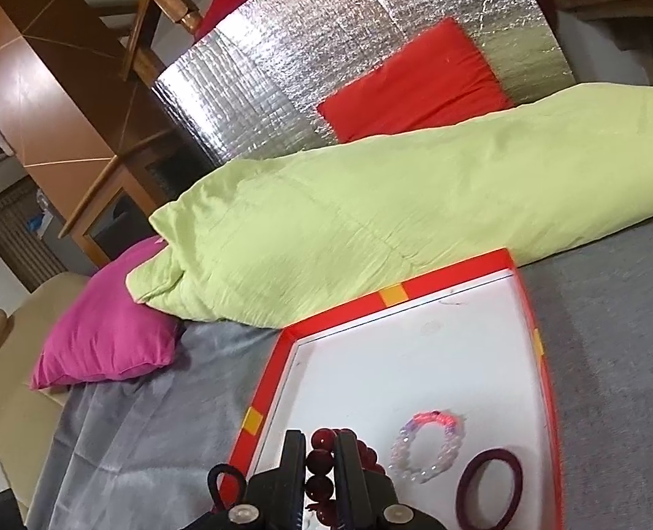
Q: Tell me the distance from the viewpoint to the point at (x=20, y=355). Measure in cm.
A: 74.4
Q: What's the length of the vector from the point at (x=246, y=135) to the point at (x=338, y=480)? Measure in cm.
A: 105.2
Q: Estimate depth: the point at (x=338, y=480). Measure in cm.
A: 8.8
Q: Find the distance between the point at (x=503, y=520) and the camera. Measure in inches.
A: 6.0
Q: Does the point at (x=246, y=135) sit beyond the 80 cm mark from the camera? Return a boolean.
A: true
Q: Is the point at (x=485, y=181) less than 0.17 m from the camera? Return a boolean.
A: false
